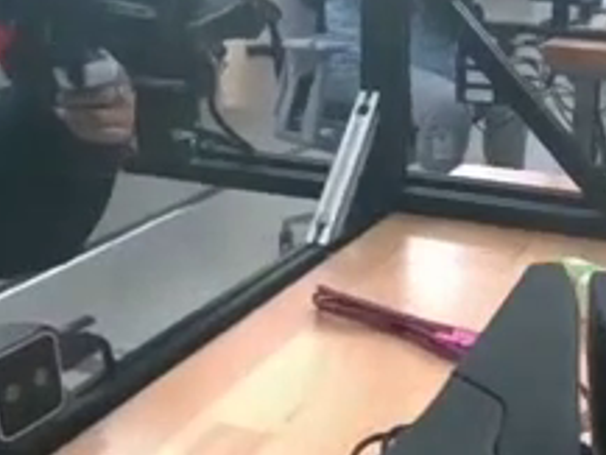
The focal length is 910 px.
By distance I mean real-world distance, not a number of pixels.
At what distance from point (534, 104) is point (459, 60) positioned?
105 mm

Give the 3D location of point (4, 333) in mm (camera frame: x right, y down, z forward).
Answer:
(-136, 49, 474)

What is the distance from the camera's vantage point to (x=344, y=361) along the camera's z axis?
1.837ft

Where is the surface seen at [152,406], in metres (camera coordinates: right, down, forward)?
(-0.076, 0.095, 0.521)

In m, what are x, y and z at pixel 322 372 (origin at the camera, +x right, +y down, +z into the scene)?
(0.014, 0.084, 0.545)

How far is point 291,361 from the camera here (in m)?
0.563

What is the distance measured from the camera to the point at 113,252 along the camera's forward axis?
113.91 inches

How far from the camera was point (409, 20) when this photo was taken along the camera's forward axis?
78.8 cm

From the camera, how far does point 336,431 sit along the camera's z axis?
1.585 ft

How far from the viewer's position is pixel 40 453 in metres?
0.479

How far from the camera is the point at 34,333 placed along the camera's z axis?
18.78 inches

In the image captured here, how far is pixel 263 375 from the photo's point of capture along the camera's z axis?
54.5cm

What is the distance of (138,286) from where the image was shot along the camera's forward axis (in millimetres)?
2642

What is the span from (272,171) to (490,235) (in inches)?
9.37
